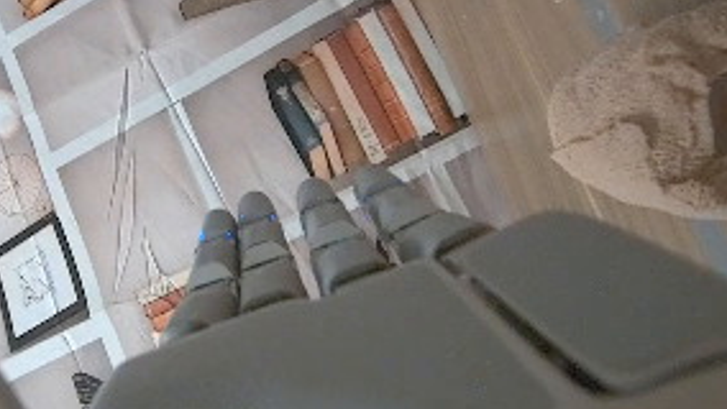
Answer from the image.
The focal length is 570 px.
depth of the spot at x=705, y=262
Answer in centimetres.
33.2 cm
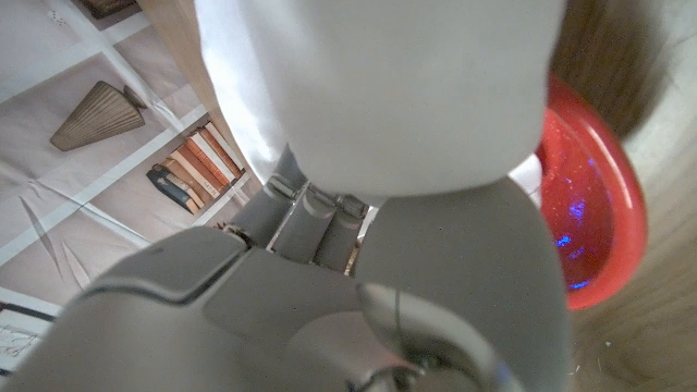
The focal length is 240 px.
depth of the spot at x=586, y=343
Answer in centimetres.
21.0 cm
